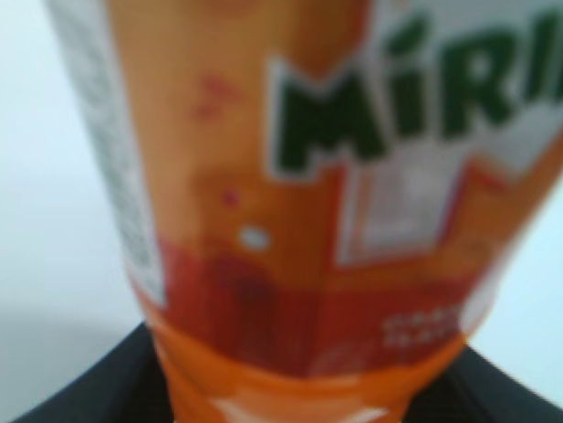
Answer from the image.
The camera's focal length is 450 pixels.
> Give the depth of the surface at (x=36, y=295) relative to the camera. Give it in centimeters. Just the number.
17
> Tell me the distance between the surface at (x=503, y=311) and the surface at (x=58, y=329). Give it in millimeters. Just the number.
165
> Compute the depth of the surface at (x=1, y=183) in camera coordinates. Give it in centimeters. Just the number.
22
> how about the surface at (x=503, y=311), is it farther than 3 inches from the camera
Yes
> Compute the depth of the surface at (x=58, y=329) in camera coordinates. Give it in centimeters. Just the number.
16
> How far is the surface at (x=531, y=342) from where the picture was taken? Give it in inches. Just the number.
7
